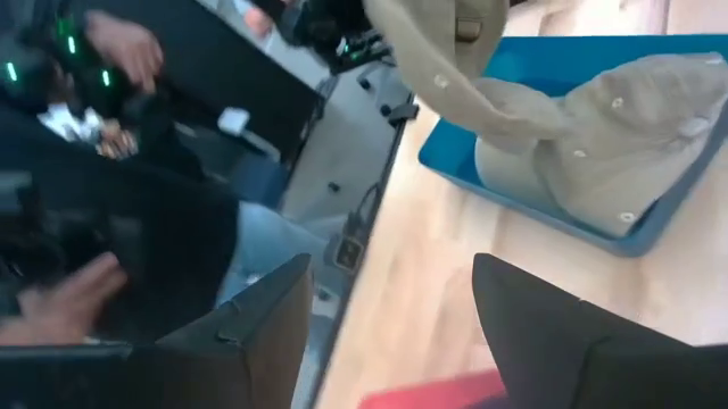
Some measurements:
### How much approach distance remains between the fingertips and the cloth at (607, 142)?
The cloth at (607, 142): 7.7 inches.

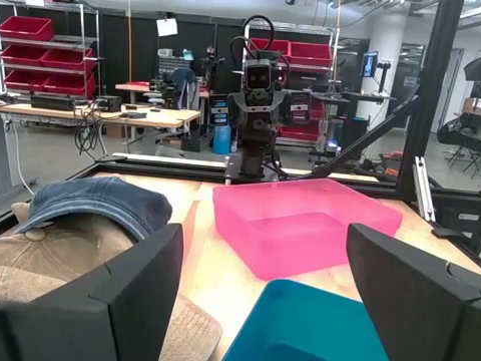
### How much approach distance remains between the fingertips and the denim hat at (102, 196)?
The denim hat at (102, 196): 8.7 inches.

